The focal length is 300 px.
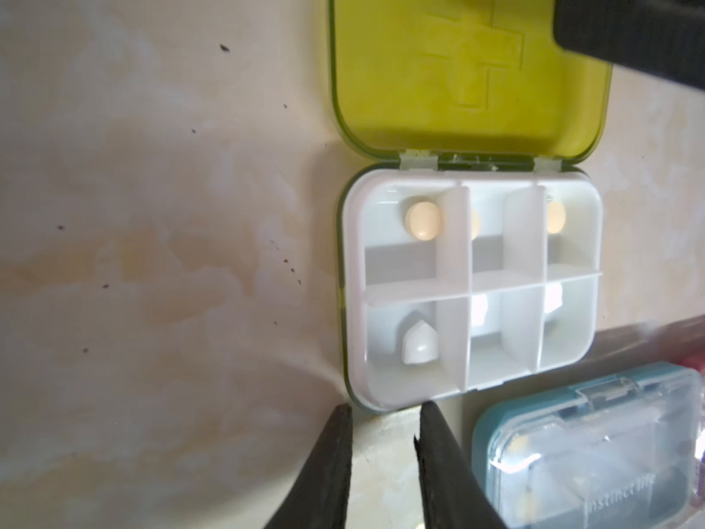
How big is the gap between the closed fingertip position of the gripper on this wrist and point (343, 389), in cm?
1.6

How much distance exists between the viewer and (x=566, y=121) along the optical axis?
0.105m

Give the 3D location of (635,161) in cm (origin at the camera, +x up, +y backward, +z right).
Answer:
(4.2, -11.8, 12.5)

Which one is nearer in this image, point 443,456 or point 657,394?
point 443,456

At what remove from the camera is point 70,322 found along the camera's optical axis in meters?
0.078

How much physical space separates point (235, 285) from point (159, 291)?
18mm

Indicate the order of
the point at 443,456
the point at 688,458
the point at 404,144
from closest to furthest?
the point at 443,456 → the point at 404,144 → the point at 688,458

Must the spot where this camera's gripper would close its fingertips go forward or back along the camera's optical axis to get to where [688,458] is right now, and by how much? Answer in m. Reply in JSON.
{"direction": "forward", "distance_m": 0.022}

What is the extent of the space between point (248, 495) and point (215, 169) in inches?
3.50

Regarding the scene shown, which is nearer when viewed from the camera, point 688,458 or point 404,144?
point 404,144

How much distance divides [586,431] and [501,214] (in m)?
0.078

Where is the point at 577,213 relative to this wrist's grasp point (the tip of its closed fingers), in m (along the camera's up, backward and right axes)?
(0.066, -0.003, 0.072)

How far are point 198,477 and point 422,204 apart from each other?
97 millimetres

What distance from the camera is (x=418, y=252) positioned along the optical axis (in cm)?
9.4

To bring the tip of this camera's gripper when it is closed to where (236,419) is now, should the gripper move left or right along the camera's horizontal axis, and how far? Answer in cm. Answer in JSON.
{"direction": "left", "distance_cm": 4.2}

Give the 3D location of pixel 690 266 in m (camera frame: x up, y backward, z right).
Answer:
(-0.001, -0.135, 0.172)

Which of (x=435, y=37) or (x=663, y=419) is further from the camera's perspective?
(x=663, y=419)

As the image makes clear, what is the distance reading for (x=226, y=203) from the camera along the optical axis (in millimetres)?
83

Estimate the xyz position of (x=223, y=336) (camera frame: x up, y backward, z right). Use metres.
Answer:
(-0.019, -0.087, -0.035)

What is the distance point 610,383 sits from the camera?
0.109m

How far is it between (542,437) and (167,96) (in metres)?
0.145

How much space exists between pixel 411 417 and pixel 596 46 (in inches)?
4.31

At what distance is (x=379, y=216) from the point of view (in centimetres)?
9.0

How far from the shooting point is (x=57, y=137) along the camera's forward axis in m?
0.073

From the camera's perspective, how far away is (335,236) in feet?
0.297

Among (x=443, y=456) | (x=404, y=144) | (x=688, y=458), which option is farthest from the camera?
(x=688, y=458)

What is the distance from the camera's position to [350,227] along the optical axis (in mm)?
79
